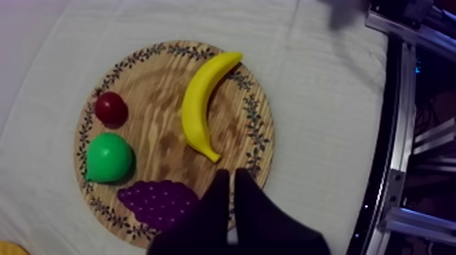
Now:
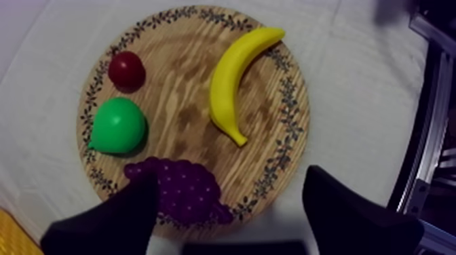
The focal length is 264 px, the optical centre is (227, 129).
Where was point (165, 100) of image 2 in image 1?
[146, 130]
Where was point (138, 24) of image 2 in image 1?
[116, 65]
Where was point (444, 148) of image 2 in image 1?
[415, 134]
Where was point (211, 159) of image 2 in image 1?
[192, 177]
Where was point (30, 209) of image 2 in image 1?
[41, 241]
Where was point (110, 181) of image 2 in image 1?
[108, 207]
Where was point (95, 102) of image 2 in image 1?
[87, 139]
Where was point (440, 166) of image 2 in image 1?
[414, 152]
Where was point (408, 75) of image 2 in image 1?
[368, 72]
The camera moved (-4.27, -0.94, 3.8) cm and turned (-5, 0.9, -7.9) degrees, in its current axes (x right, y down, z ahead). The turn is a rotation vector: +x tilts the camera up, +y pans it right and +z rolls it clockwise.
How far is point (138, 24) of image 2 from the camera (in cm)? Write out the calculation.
Same point in image 1: (116, 65)
Lens distortion: too large to triangulate
Depth ~ 38.4 cm
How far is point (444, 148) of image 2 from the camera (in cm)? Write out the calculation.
Same point in image 1: (415, 134)
Lens distortion: too large to triangulate
Depth ~ 28.8 cm
